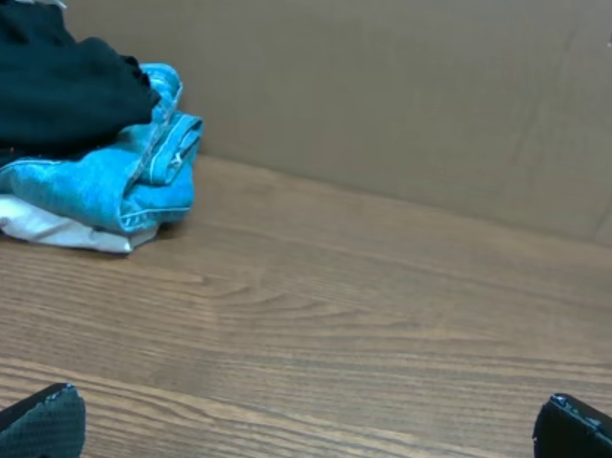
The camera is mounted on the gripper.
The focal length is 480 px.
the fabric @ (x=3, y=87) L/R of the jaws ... Left.
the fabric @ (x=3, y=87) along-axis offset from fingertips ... 29.2 cm.
